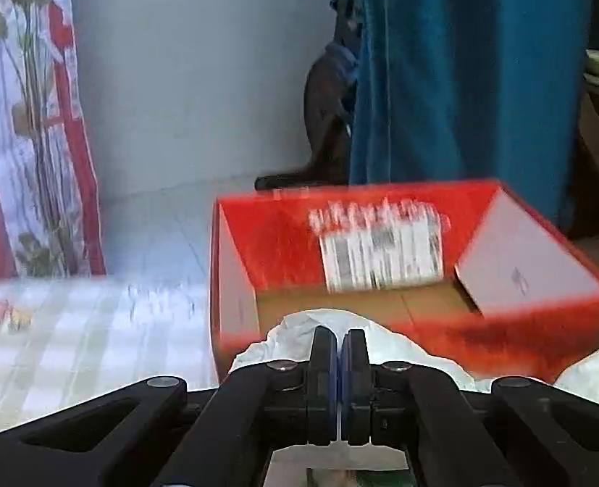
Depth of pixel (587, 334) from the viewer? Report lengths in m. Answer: 0.373 metres.
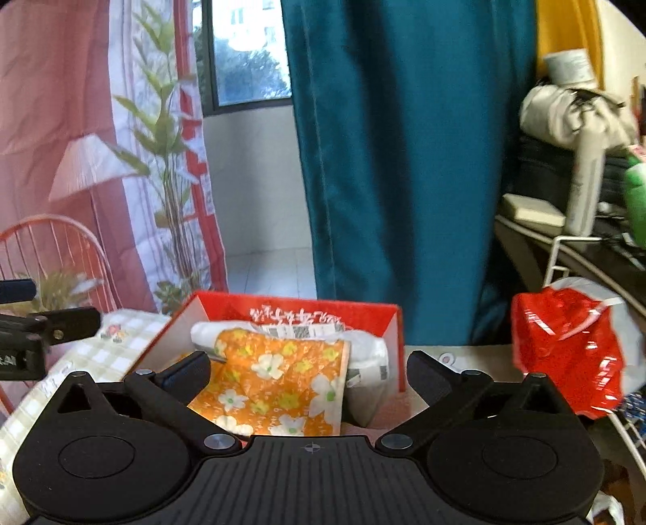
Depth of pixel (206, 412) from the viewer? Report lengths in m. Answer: 0.256 metres.
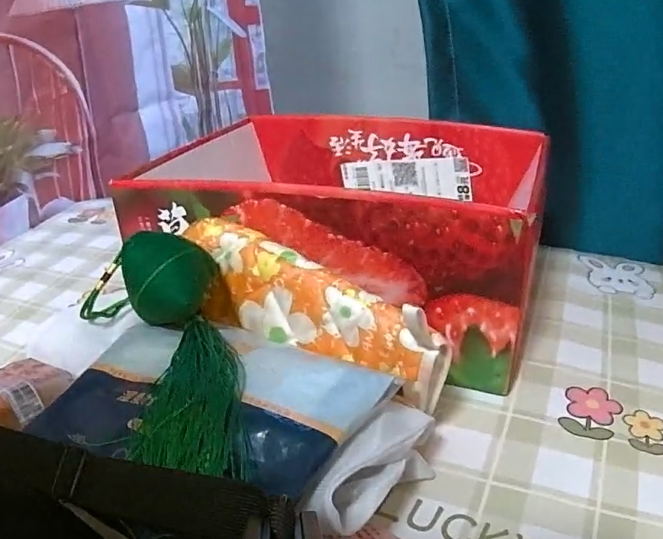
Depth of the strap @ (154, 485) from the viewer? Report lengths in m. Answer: 0.158 metres.
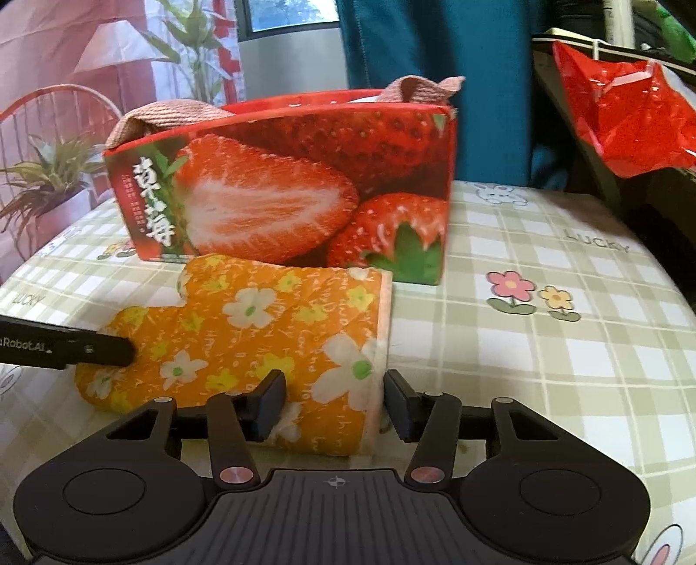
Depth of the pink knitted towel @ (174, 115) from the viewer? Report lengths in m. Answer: 0.201 metres.
